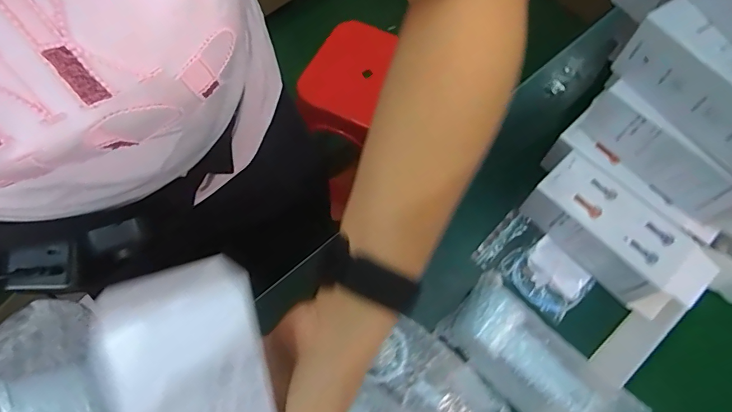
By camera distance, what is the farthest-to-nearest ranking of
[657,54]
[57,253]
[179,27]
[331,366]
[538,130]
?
[538,130], [657,54], [57,253], [331,366], [179,27]

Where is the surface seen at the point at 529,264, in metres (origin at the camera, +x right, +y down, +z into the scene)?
(0.193, 0.069, 0.520)

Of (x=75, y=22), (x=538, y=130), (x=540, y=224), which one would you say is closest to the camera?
(x=75, y=22)

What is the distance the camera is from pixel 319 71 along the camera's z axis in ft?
3.268

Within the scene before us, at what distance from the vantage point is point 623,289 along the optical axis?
500 mm

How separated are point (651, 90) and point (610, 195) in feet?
0.377

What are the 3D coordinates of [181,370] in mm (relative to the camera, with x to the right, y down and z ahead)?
(-94, 84, 224)

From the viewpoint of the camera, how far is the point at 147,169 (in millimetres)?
316

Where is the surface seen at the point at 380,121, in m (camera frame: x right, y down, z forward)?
(0.009, -0.053, 0.278)

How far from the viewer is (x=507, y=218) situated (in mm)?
549

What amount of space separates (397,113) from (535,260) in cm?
33.5

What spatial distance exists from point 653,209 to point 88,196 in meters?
0.538

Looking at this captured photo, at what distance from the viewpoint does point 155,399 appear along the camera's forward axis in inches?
8.53

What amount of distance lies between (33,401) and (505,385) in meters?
0.399

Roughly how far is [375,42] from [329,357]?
936 mm

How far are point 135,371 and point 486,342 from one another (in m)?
0.327

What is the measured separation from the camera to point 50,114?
18.7 cm

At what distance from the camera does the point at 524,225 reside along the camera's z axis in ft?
1.794

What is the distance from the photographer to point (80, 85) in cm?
18.1

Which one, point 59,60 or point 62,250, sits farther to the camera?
point 62,250

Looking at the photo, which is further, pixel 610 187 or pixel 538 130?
pixel 538 130

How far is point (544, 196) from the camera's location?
1.620 ft
